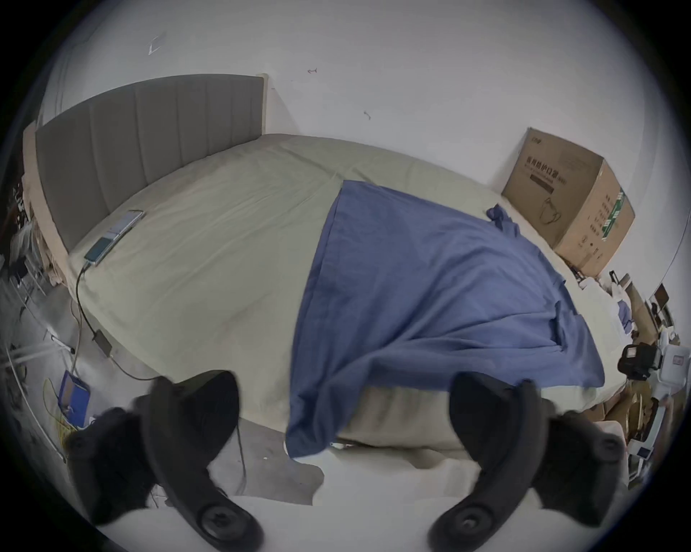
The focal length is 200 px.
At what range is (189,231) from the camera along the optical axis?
10.49 inches

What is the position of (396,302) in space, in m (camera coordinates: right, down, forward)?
(0.059, 0.030, 0.232)

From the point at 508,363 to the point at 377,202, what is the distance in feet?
1.208

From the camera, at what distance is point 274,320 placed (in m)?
0.194

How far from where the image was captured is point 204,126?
51.3 cm

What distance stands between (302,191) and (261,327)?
31.8cm

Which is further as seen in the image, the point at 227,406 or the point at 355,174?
the point at 355,174

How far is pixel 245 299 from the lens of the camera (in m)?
0.204

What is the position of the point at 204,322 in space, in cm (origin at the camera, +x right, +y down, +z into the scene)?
(-14.5, 4.7, 17.4)

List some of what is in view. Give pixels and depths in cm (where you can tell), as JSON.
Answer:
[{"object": "phone", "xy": [111, 234]}, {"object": "shirt", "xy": [430, 298], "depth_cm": 24.4}]

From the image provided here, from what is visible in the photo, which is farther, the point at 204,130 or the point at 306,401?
the point at 204,130

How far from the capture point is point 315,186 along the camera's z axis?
43.1 cm

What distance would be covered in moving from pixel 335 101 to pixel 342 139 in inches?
9.16

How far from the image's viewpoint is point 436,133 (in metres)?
0.869

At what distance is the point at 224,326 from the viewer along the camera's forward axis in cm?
17.8

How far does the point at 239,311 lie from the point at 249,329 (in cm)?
2.5

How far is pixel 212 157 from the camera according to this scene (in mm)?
553

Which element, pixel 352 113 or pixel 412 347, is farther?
pixel 352 113
